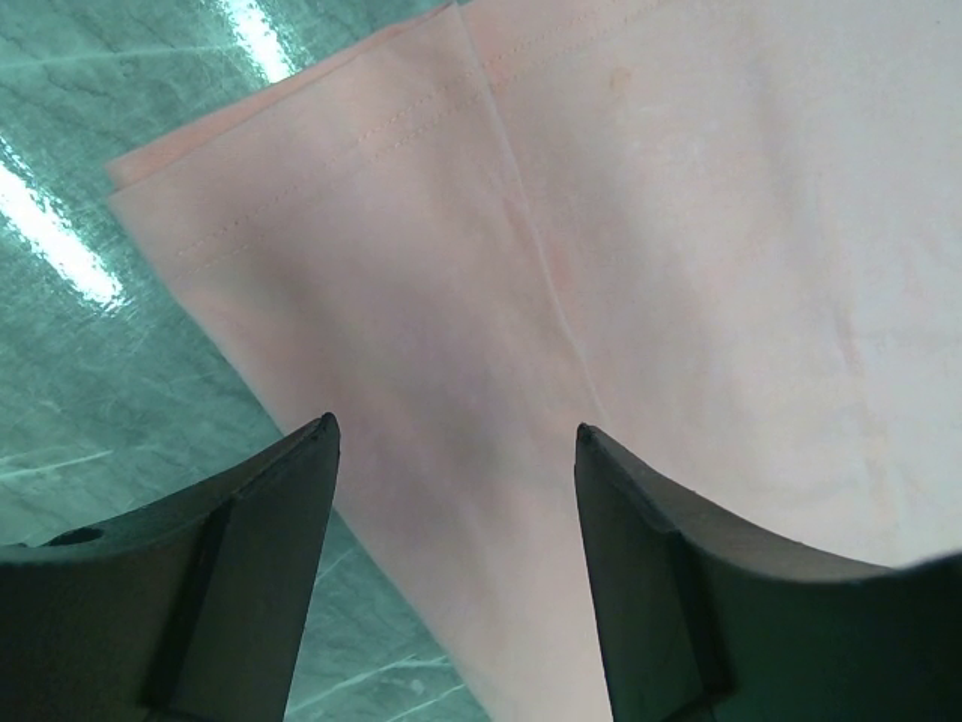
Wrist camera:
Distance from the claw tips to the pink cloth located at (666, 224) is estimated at 0.125 m.
